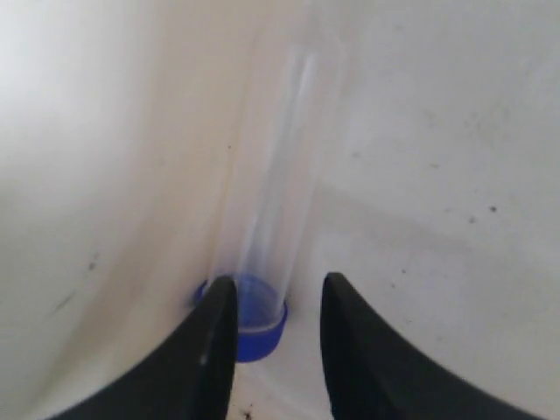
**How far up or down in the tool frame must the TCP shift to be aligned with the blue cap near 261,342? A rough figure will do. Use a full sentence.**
The up/down offset of the blue cap near 261,342 from the tool axis, in the gripper frame, is 0.04 meters down.

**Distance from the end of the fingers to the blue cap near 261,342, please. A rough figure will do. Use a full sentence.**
Distance from the claw tips to the blue cap near 261,342 is estimated at 0.05 meters.

